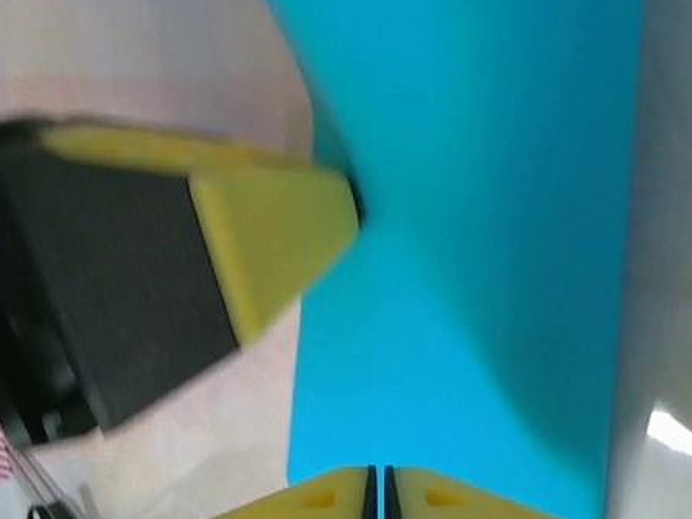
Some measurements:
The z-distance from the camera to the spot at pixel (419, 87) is 12.0 cm.
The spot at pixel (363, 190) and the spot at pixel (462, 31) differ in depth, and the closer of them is the spot at pixel (462, 31).
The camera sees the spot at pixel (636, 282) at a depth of 9.4 cm.
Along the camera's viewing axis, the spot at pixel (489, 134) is 11.0 cm out.
